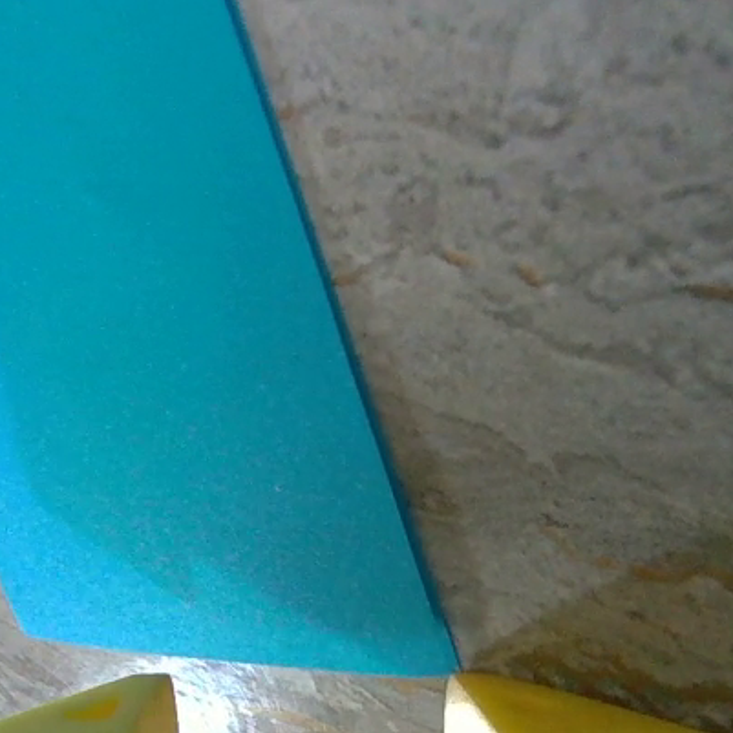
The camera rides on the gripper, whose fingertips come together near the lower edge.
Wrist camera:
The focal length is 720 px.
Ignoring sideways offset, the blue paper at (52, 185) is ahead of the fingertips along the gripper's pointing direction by 2.7 cm.
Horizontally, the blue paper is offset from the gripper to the left.
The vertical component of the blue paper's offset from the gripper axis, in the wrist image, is 6.2 cm up.
